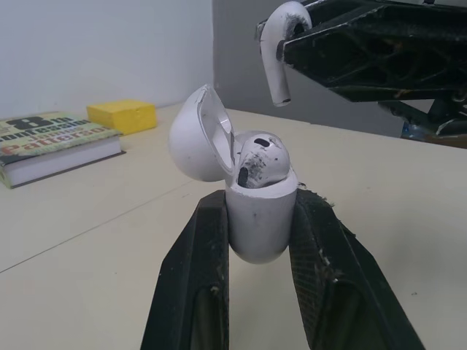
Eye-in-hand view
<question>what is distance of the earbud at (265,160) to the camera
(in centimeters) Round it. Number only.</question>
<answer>8</answer>
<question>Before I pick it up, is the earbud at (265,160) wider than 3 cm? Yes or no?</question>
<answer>no</answer>
